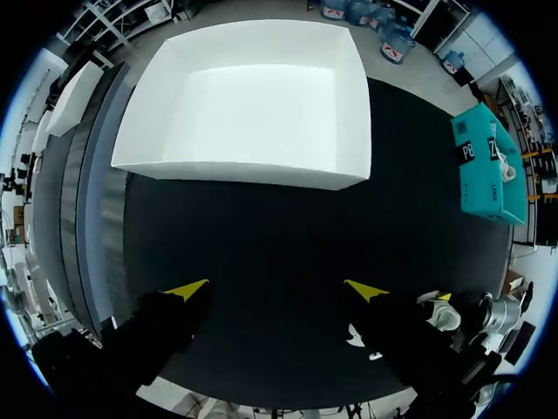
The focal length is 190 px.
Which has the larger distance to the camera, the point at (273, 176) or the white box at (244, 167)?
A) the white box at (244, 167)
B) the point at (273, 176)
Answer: B) the point at (273, 176)
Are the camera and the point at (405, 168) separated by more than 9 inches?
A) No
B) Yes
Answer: B) Yes
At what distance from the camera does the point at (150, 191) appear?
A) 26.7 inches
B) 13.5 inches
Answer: B) 13.5 inches
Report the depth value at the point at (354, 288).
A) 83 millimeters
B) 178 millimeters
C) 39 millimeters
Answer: A) 83 millimeters
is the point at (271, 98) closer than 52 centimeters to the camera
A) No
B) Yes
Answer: B) Yes
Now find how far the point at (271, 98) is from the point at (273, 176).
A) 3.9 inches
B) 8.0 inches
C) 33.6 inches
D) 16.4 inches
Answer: B) 8.0 inches
